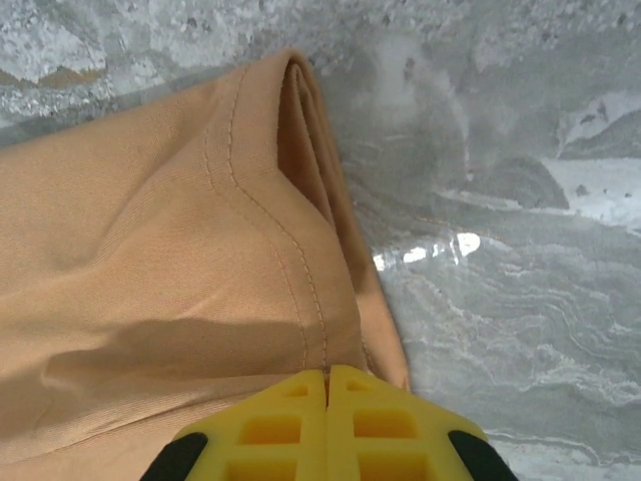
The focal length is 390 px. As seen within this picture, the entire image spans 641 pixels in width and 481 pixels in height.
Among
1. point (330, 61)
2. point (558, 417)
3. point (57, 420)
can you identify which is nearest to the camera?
point (330, 61)

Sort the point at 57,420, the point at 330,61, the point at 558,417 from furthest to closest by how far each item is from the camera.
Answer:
the point at 558,417 → the point at 57,420 → the point at 330,61

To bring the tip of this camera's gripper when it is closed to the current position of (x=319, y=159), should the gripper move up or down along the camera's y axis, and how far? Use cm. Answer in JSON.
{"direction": "up", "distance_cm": 5.7}

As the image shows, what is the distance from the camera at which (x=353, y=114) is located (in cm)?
10.5

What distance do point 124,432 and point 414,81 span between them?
137 mm

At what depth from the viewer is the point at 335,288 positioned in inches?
3.83

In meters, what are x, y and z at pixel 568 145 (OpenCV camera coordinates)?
(0.067, -0.026, 0.105)

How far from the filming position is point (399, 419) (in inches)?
2.80

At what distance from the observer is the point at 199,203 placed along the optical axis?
9.8cm

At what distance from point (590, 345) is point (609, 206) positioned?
5.0 centimetres

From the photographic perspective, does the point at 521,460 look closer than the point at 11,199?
No

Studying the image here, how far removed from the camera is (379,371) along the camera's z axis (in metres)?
0.14

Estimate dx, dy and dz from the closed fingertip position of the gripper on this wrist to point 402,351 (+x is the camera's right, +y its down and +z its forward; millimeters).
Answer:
(27, 3, 42)

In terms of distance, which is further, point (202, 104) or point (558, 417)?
point (558, 417)

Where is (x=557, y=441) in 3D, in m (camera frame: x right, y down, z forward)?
(0.092, 0.079, 0.152)

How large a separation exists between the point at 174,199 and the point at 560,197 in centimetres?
10.6

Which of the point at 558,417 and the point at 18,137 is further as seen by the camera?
the point at 558,417

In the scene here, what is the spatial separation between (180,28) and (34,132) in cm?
5.4

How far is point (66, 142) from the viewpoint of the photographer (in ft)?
0.35

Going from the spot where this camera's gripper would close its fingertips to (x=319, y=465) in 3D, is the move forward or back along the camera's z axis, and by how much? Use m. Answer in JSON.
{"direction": "back", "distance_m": 0.038}

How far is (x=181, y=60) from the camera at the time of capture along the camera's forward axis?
0.10m

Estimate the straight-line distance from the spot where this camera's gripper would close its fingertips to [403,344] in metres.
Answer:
0.05

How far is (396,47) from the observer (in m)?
0.10

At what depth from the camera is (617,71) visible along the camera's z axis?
9.7 cm

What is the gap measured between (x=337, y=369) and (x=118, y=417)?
76 millimetres

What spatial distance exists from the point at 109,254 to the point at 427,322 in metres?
0.10

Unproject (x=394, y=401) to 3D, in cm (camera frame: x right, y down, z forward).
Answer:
(1.4, 3.0, 7.4)
